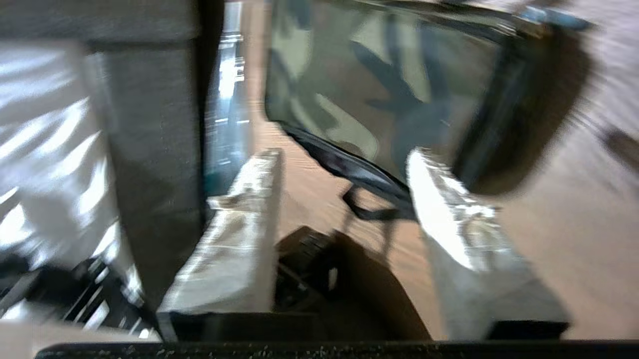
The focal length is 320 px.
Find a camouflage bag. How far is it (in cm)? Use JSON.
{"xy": [400, 75], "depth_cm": 33.8}
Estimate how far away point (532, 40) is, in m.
0.271
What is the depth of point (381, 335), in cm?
62.7
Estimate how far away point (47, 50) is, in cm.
58.6
